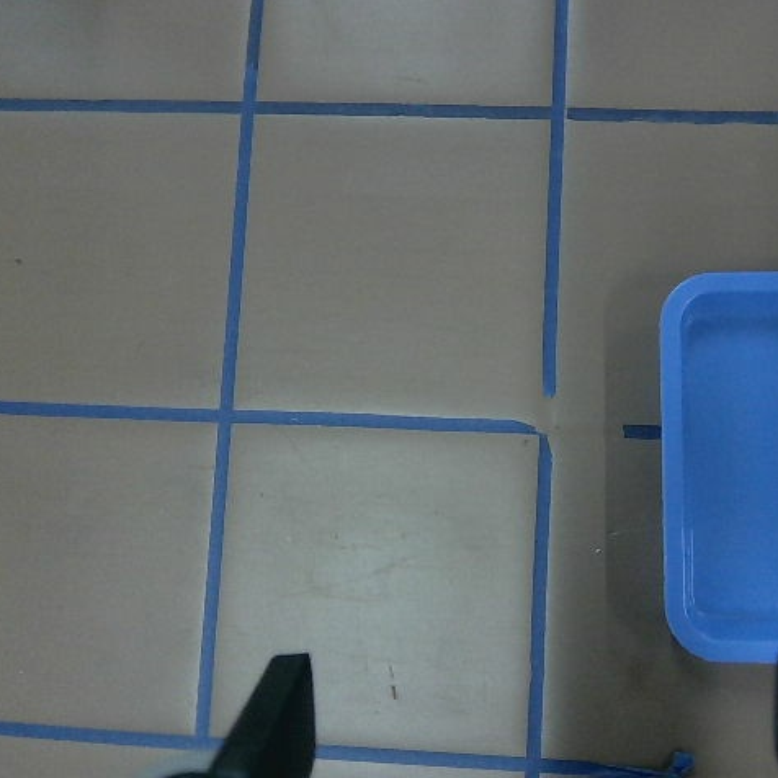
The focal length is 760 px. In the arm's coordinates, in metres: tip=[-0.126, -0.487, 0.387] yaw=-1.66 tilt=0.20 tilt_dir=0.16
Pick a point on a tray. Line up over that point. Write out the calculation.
Tray: at (672, 482)
Going straight down, the gripper lands at: (534, 515)
Gap right in the picture ≈ 0.093 m
Gap up in the picture ≈ 0.023 m
Picture right, in the arm's axes = (cos(yaw), sin(yaw)) = (cos(-1.66), sin(-1.66)) = (-0.089, -0.996)
Picture up, in the arm's axes = (-sin(yaw), cos(yaw)) = (0.996, -0.089)
Move = gap right × picture right + gap up × picture up = 0.093 × (-0.089, -0.996) + 0.023 × (0.996, -0.089) = (0.015, -0.095) m
Target = tip + move = (-0.126, -0.487) + (0.015, -0.095) = (-0.111, -0.582) m
Distance to move = √(0.015² + (-0.095)²) = 0.096 m
Lined up before moving (within 0.02 m)? 0.096 ≥ 0.02, so no
